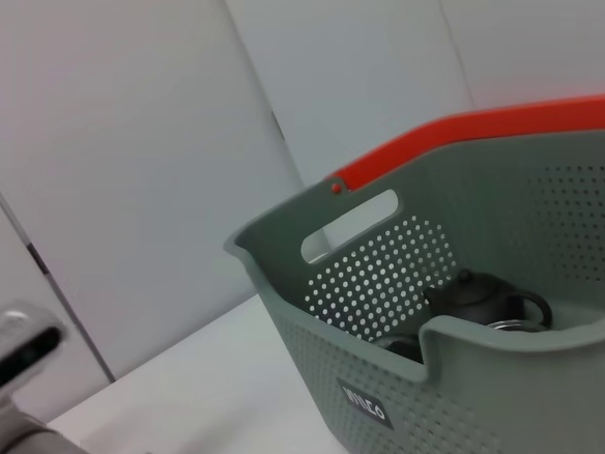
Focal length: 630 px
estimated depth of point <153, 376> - 32.5 inches
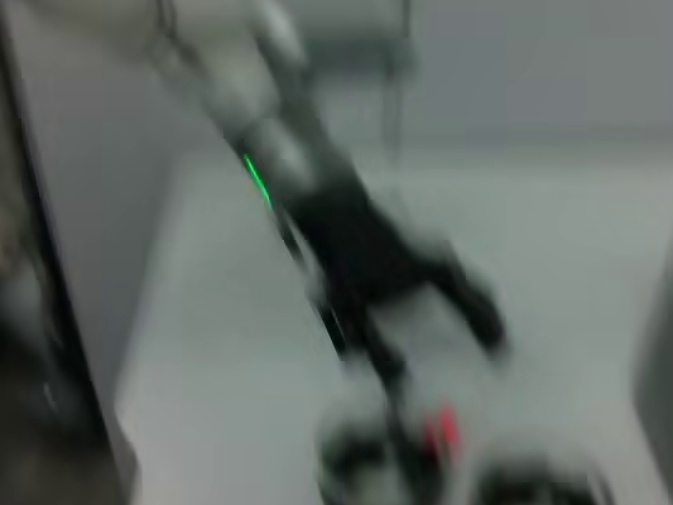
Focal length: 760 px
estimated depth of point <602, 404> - 20.6 inches
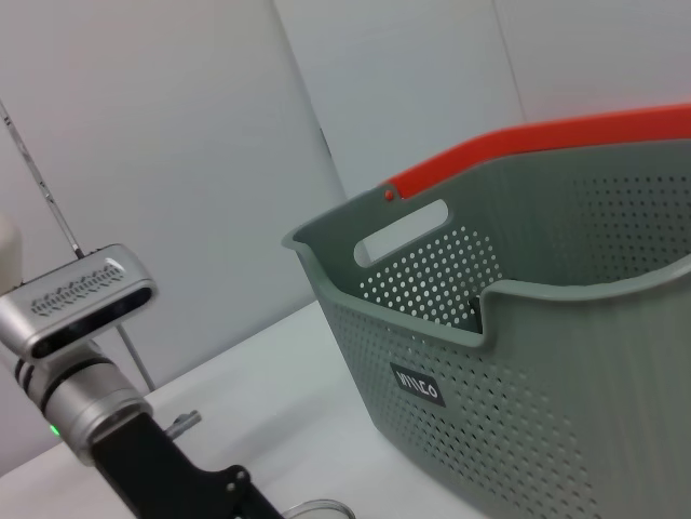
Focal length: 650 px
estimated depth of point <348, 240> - 23.6 inches
